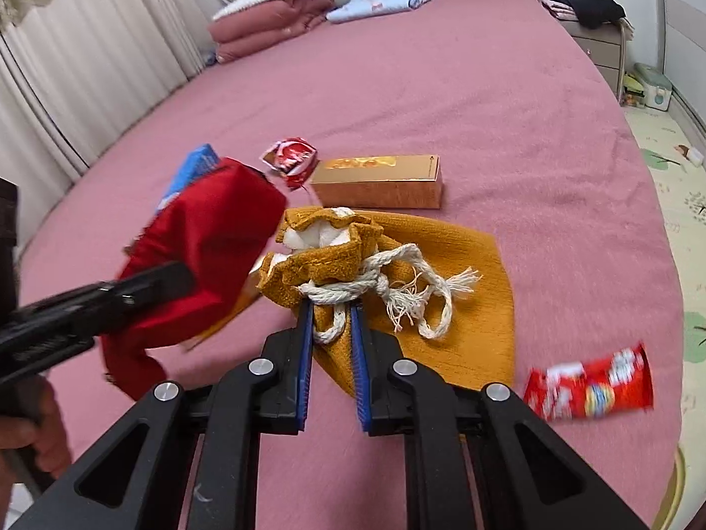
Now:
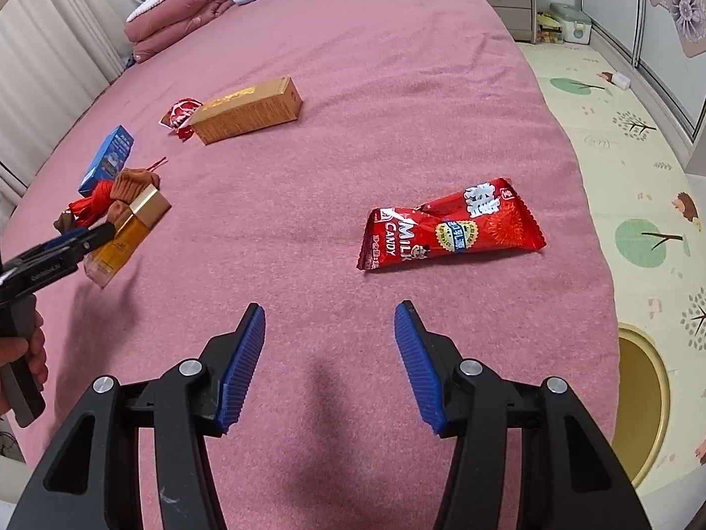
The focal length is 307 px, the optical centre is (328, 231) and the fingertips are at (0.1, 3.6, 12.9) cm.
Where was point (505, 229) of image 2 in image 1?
[631, 395]
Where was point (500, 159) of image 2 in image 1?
[632, 306]
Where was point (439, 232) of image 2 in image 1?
[587, 400]
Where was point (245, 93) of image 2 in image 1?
[383, 163]
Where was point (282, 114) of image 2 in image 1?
[425, 200]
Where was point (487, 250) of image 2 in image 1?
[613, 412]
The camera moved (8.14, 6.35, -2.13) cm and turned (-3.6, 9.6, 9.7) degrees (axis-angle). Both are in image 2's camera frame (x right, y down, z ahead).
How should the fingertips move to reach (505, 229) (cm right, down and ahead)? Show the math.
In image 1: (631, 395)
Lens distortion: too large to triangulate
Depth ≈ 15.1 cm
Right of the camera ≈ 9.8 cm
Down from the camera ≈ -0.1 cm
From the fingertips = (right, down, depth) − fingertips = (9.8, -0.1, 15.1) − (0.1, 3.6, 12.9) = (9.7, -3.7, 2.2) cm
Is that point where the fingertips would close? no
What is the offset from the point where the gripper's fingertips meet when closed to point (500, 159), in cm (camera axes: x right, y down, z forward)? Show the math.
In image 1: (632, 306)
Lens distortion: too large to triangulate
Depth ≈ 19.6 cm
Right of the camera ≈ 12.6 cm
Down from the camera ≈ -5.3 cm
From the fingertips = (right, down, depth) − fingertips = (12.6, -5.3, 19.6) − (0.1, 3.6, 12.9) = (12.5, -8.9, 6.7) cm
Is that point where the fingertips would close? no
